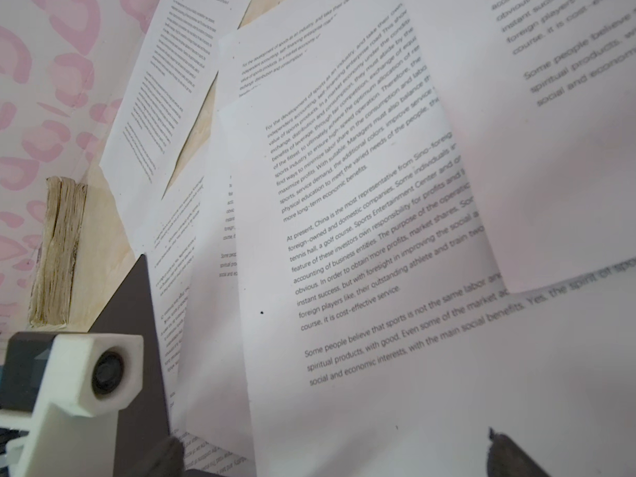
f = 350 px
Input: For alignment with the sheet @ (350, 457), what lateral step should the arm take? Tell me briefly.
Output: I'd say 1.0 centimeters to the right.
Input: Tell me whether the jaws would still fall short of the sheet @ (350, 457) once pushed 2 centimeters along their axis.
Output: Yes.
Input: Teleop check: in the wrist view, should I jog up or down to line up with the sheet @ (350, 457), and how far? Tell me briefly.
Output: It's 6.2 centimeters down.
